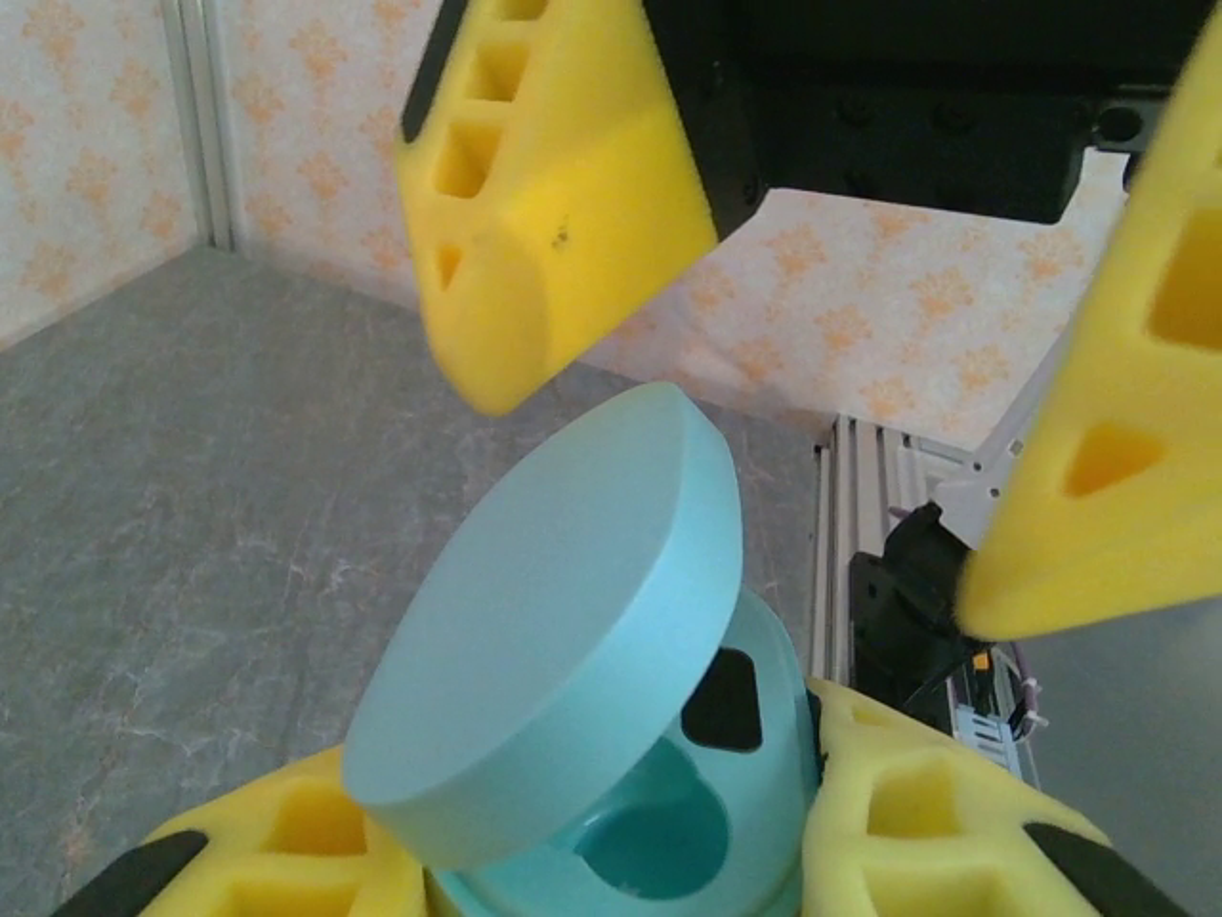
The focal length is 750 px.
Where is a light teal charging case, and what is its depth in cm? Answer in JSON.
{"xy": [583, 734], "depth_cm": 5.0}
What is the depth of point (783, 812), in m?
0.07
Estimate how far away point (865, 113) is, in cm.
12.1
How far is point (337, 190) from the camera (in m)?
0.81
